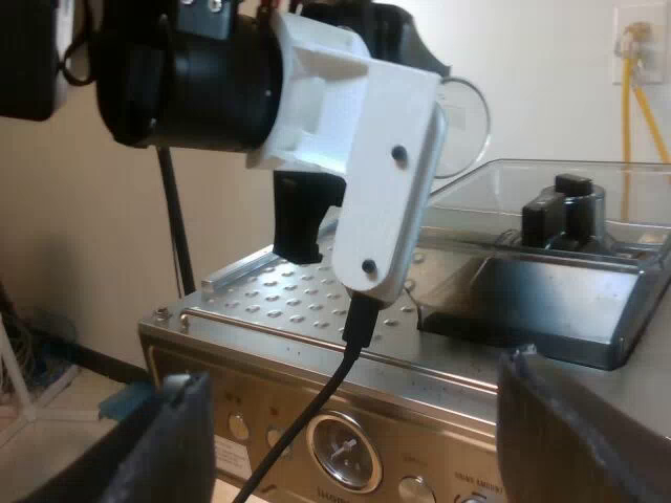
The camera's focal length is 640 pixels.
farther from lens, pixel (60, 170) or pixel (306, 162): Pixel (60, 170)
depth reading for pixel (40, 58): 21.3 cm
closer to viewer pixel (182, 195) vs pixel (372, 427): Pixel (372, 427)
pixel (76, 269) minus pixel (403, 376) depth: 203.8 cm
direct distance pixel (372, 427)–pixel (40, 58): 20.2 cm
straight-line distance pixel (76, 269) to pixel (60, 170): 38.3 cm
